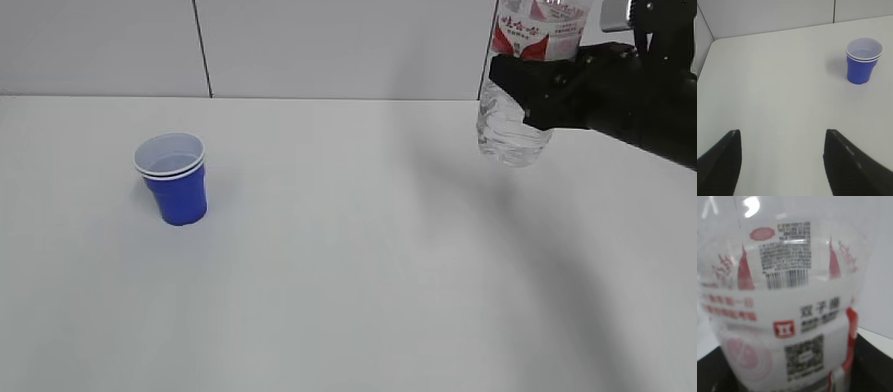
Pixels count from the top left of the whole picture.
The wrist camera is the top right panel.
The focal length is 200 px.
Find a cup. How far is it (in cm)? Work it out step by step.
Pixel: (861, 69)
Edge pixels: (846, 53), (874, 66)
Apparent size = sqrt((874 - 846)^2 + (66 - 53)^2) = 31 px
Real size ≈ 6.6 cm
Depth = focal length * real size / apparent size = 200 * 6.6 / 31 = 42.6 cm
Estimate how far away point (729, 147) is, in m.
0.096
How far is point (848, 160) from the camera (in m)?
0.084
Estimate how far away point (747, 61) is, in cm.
59.3
